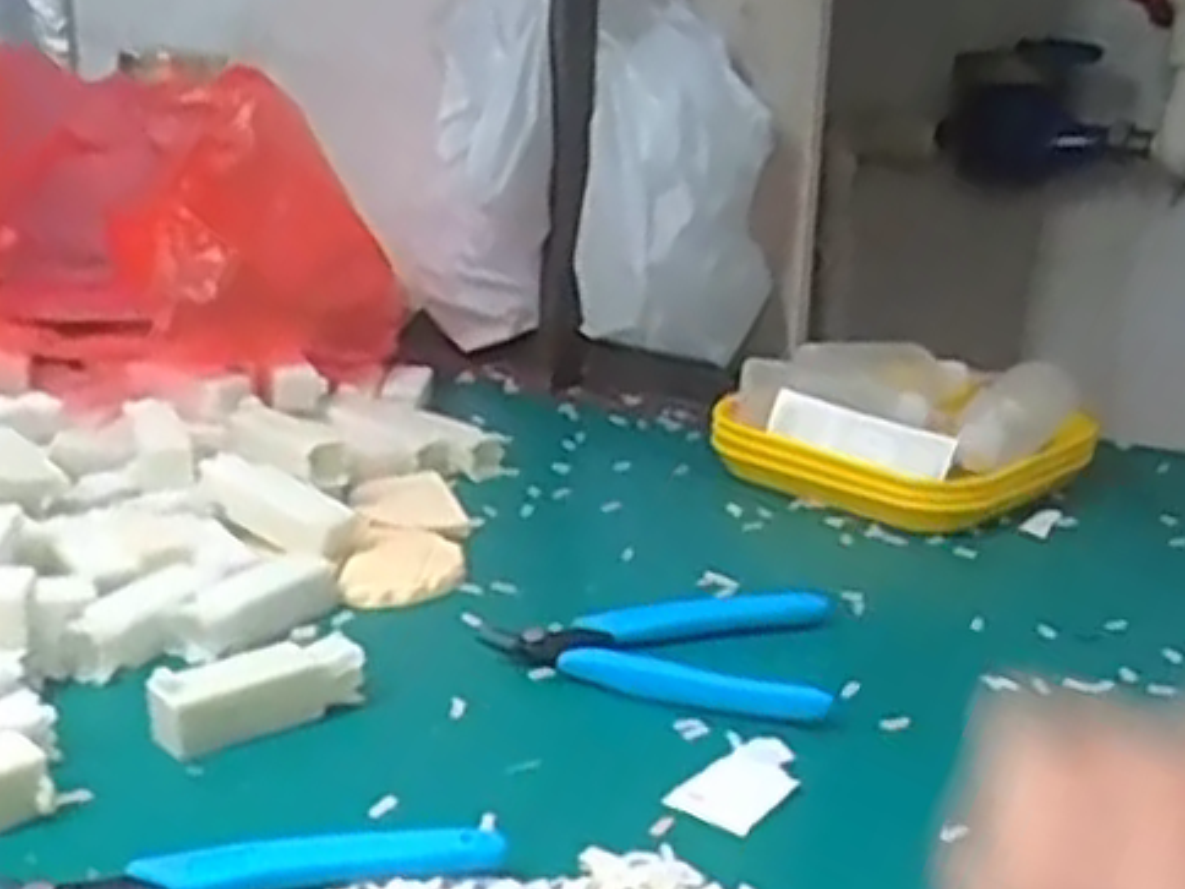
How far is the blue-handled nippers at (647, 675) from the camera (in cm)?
51.2
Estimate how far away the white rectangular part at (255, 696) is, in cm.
46.2
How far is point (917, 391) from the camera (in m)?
0.674
